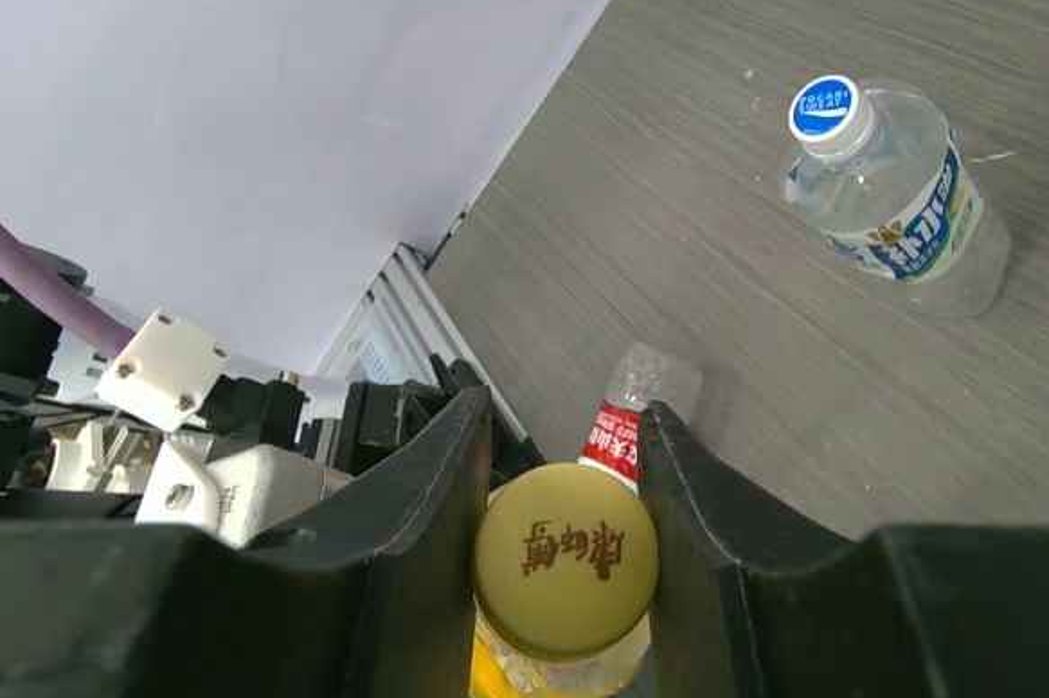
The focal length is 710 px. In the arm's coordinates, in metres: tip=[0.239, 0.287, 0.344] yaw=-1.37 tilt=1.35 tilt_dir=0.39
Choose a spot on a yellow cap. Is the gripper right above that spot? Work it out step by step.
Yellow cap: at (565, 544)
Going straight down, the gripper lands at: (961, 548)
Gap right in the picture ≈ 0.021 m (measured parallel to the ground, though from here the point appears left of the landing spot)
Gap up in the picture ≈ -0.030 m
Picture right, in the arm's axes = (cos(yaw), sin(yaw)) = (cos(-1.37), sin(-1.37)) = (0.199, -0.980)
Picture up, in the arm's axes = (-sin(yaw), cos(yaw)) = (0.980, 0.199)
Move = gap right × picture right + gap up × picture up = 0.021 × (0.199, -0.980) + (-0.030) × (0.980, 0.199) = (-0.025, -0.027) m
New position = tip + move = (0.239, 0.287) + (-0.025, -0.027) = (0.214, 0.260) m
Distance to move = √((-0.025)² + (-0.027)²) = 0.037 m
Lined up (within 0.02 m)? 0.037 ≥ 0.02, so no
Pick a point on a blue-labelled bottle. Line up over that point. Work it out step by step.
Blue-labelled bottle: at (877, 178)
Going straight down, the gripper lands at: (961, 548)
Gap right in the picture ≈ 0.032 m (measured parallel to the ground, though from here the point appears left of the landing spot)
Gap up in the picture ≈ 0.133 m
Picture right, in the arm's axes = (cos(yaw), sin(yaw)) = (cos(-1.37), sin(-1.37)) = (0.199, -0.980)
Picture up, in the arm's axes = (-sin(yaw), cos(yaw)) = (0.980, 0.199)
Move = gap right × picture right + gap up × picture up = 0.032 × (0.199, -0.980) + 0.133 × (0.980, 0.199) = (0.137, -0.005) m
New position = tip + move = (0.239, 0.287) + (0.137, -0.005) = (0.376, 0.282) m
Distance to move = √(0.137² + (-0.005)²) = 0.137 m
Lined up before moving (within 0.02 m)? 0.137 ≥ 0.02, so no
